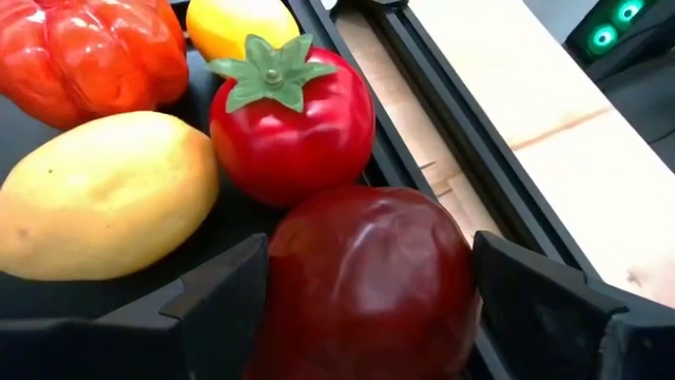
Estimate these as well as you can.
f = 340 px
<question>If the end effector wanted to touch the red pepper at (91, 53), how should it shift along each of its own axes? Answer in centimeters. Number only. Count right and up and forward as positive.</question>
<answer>-11, 6, 5</answer>
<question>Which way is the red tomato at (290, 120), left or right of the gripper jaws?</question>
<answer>left</answer>
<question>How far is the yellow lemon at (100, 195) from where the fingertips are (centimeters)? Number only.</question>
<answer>10</answer>
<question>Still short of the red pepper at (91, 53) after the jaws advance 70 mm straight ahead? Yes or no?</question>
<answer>no</answer>
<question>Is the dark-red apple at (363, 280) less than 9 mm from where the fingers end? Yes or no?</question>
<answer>no</answer>
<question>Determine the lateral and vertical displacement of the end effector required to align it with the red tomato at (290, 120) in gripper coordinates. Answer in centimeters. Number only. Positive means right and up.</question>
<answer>-3, 4</answer>
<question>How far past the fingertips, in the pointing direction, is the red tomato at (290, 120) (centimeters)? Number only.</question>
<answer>3</answer>
